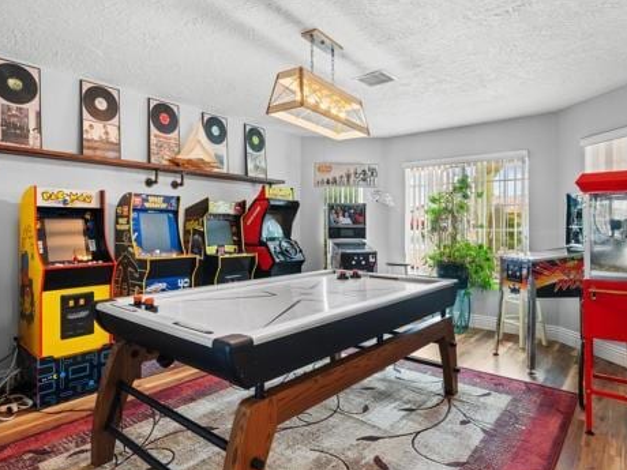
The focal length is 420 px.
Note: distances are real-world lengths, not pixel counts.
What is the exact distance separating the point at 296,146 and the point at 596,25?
379cm

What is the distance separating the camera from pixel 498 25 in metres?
2.80

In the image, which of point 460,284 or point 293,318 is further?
point 460,284

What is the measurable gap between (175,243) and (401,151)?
3634 mm

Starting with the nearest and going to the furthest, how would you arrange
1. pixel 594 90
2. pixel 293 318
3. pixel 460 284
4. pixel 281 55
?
pixel 293 318, pixel 281 55, pixel 594 90, pixel 460 284

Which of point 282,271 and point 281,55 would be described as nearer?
point 281,55

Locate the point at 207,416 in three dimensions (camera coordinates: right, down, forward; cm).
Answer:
(-72, 122, 281)

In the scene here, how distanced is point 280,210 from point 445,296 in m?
2.46

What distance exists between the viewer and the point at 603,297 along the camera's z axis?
108 inches

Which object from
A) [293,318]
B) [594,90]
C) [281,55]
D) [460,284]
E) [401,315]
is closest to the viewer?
[293,318]

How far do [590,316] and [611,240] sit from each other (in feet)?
1.65

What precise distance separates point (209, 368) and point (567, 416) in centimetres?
261

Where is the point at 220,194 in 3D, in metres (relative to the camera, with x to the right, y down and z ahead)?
(-1.13, -0.49, 4.95)

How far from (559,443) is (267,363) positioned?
2034mm

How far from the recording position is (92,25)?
267cm

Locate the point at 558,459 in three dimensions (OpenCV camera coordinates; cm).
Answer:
(134, 124, 243)

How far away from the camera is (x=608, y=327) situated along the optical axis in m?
2.72

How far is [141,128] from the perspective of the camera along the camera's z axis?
4.10m

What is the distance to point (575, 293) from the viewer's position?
150 inches

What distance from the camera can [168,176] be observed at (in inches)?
173

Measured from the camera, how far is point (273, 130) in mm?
5588

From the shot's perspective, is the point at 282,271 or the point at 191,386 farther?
the point at 282,271

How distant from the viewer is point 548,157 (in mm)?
5047
